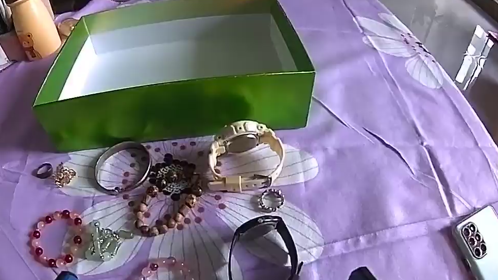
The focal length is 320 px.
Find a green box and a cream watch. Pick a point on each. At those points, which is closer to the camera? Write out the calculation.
Green box: pixel (185, 66), depth ≈ 39.9 cm
Cream watch: pixel (242, 135), depth ≈ 27.9 cm
Compare the depths: 27.9 < 39.9
Answer: cream watch
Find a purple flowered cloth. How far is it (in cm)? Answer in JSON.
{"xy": [394, 156], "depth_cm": 29.5}
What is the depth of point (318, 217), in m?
0.265
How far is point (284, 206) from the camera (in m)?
0.274
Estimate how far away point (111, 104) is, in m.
0.278
